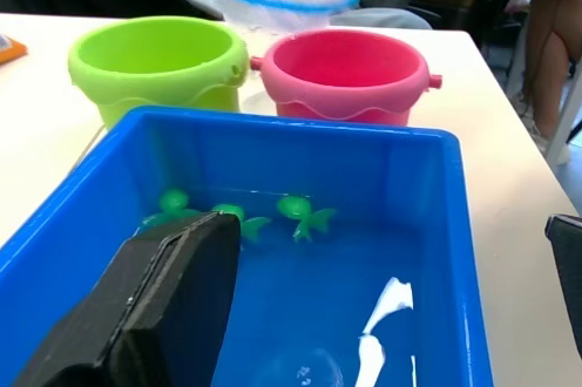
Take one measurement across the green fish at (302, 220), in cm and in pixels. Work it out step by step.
True size: about 3.1 cm
Edges: (279, 212), (326, 229)
Size in the image = sqrt((326 - 279)^2 + (229 - 212)^2) = 50 px
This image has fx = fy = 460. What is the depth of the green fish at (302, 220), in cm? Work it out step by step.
Distance = focal length * true size / size in the image = 460 * 3.1 / 50 = 28.5 cm
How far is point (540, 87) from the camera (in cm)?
133.7
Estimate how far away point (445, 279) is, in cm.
19.3
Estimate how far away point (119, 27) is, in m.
0.33
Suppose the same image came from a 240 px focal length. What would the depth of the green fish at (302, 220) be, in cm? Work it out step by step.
Distance = focal length * true size / size in the image = 240 * 3.1 / 50 = 14.9 cm
